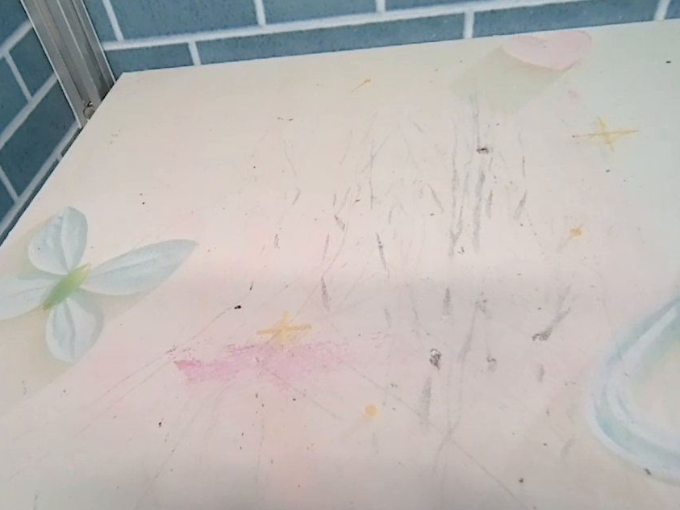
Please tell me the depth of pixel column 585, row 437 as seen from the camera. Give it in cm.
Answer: I'd estimate 19.2cm.
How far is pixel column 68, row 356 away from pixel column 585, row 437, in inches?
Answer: Just about 8.5in.
